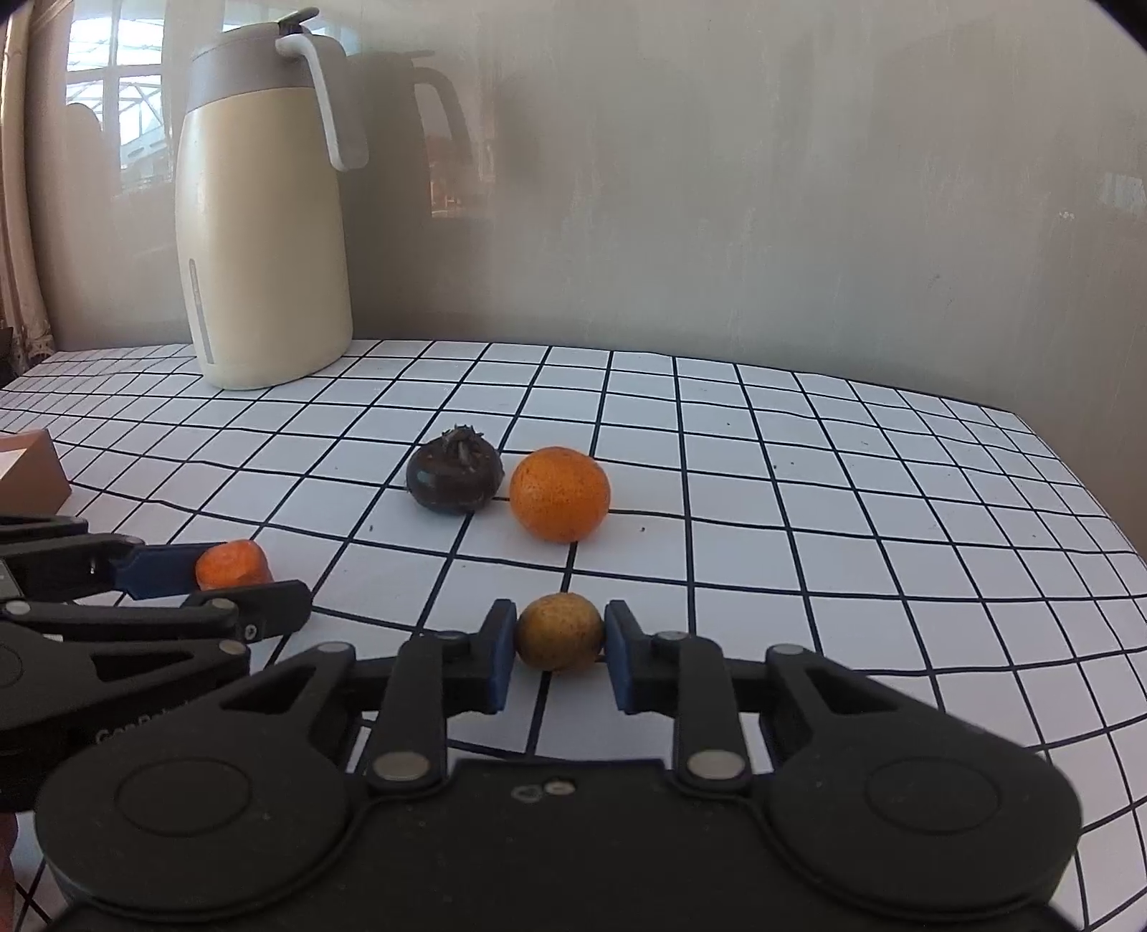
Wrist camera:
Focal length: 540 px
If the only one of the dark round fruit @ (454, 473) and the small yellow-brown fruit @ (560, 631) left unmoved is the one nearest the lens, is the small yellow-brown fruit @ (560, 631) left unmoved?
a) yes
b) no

a

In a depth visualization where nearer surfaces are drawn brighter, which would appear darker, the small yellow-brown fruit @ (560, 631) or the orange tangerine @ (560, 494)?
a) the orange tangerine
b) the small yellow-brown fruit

a

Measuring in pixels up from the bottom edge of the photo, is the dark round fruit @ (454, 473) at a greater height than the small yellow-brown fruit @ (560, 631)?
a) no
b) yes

b

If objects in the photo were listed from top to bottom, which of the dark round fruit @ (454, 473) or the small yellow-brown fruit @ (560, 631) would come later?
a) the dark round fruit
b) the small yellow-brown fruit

b

